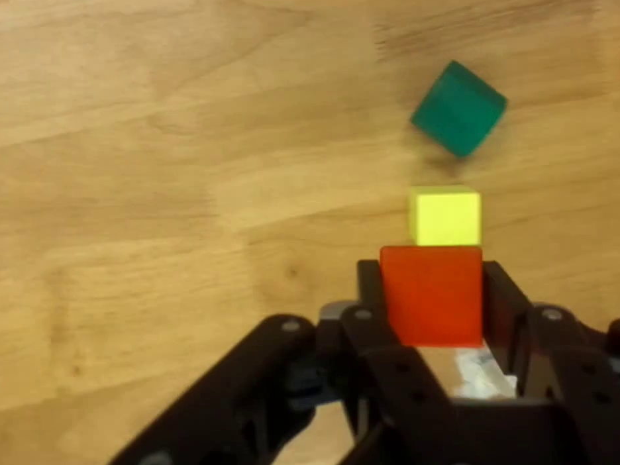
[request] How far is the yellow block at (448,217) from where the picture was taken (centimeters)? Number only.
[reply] 26.1
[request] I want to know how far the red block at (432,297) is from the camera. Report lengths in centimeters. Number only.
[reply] 15.4
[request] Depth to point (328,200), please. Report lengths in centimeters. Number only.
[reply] 29.1
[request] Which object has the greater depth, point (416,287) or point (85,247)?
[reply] point (85,247)
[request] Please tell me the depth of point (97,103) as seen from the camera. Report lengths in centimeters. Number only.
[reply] 28.9
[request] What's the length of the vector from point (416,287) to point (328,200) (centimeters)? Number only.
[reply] 14.3
